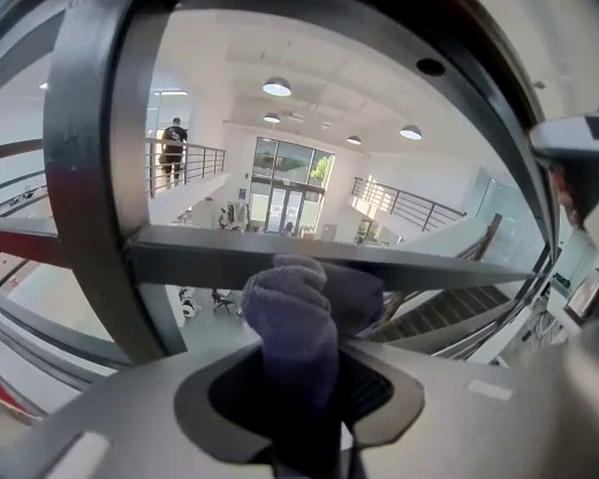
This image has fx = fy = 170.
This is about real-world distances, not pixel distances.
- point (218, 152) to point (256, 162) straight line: 1.30 m
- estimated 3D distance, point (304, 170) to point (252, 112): 2.52 m
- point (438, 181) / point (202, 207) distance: 6.42 m
